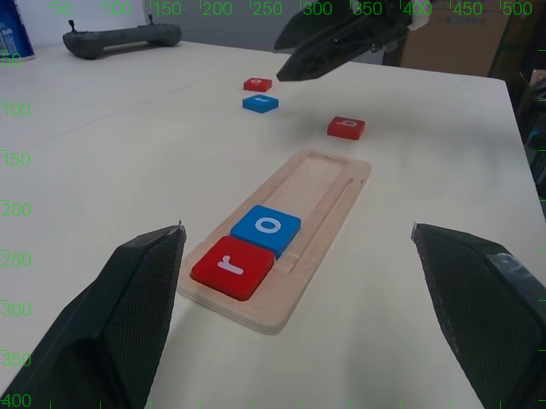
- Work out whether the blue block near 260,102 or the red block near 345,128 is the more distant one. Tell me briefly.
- That would be the blue block.
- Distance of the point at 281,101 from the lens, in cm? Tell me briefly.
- About 41.0 centimetres.
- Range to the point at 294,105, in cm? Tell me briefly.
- Roughly 40.2 centimetres from the viewpoint.
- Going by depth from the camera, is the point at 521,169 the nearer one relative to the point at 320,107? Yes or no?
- yes
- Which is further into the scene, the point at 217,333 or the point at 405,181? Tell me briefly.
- That's the point at 405,181.
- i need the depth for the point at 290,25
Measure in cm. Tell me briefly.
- 29.0 centimetres.
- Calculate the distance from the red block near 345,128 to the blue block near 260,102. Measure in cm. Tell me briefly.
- Close to 11.1 centimetres.
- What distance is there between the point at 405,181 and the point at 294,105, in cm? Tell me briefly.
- I'd say 19.2 centimetres.
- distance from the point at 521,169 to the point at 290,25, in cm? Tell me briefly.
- I get 23.2 centimetres.
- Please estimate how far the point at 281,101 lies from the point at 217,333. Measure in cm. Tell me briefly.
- Roughly 32.4 centimetres in a straight line.
